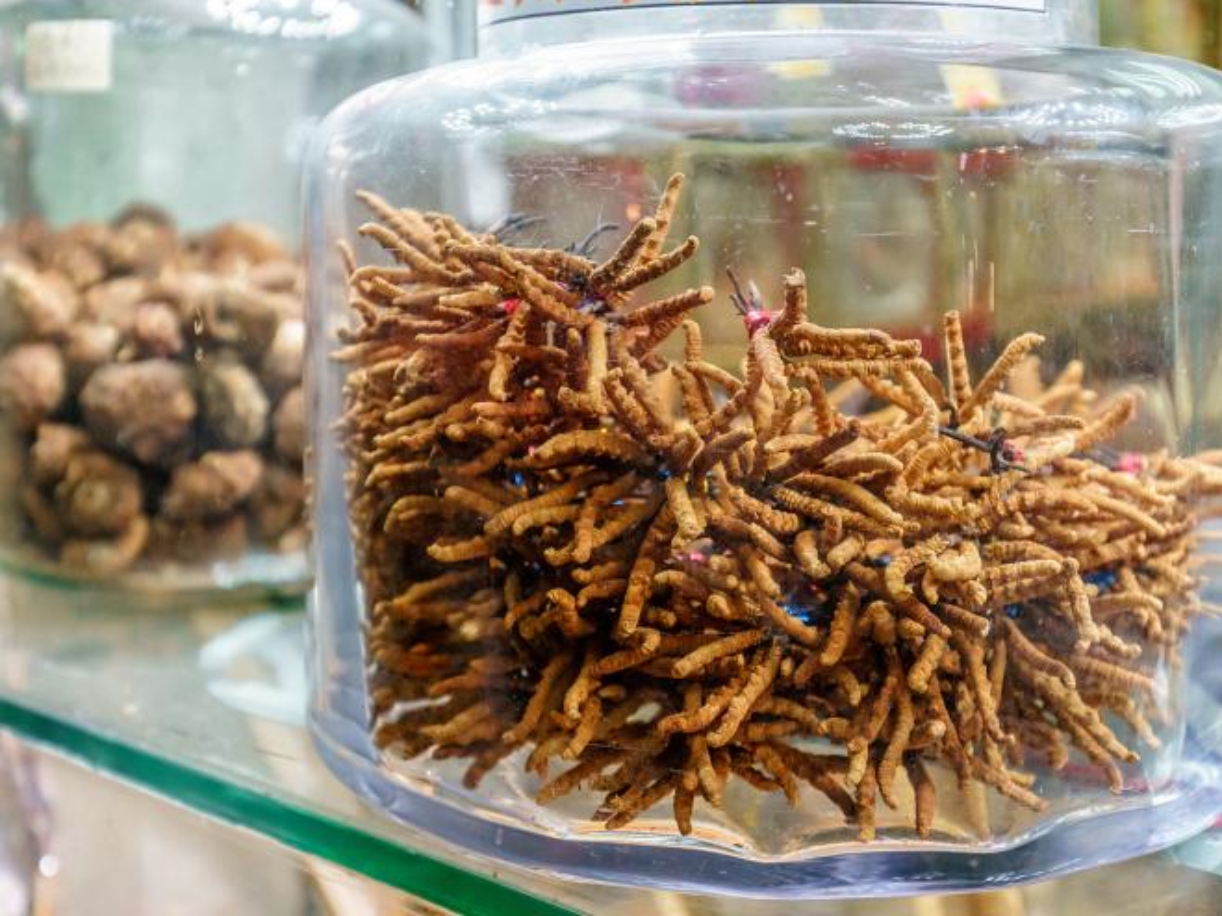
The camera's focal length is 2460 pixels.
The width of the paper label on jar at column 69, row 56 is 3 cm.
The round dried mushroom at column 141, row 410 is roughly 3 cm across.
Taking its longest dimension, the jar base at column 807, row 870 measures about 19 cm.
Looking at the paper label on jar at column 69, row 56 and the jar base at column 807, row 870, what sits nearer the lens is the jar base.
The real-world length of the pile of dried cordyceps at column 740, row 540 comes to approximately 18 cm.
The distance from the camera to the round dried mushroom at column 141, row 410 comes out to 73 cm.
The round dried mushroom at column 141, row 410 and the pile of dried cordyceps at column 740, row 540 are 29 cm apart.
